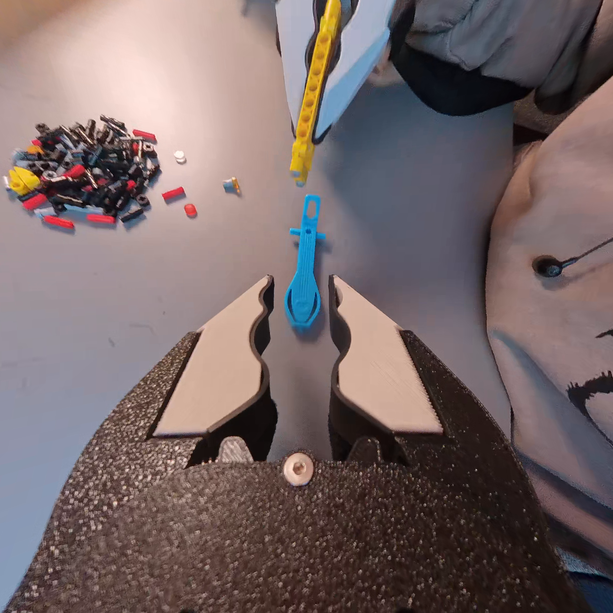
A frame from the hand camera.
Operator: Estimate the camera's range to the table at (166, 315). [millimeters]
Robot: Around 171 millimeters.
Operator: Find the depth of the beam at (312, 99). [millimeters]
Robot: Around 142 millimeters.
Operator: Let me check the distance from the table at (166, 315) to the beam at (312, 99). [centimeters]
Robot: Around 15.7 centimeters.
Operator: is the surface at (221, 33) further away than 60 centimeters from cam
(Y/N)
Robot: N.
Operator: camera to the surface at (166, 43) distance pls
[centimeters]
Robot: Around 23.3 centimeters.
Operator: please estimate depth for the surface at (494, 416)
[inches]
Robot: Around 7.5 inches.
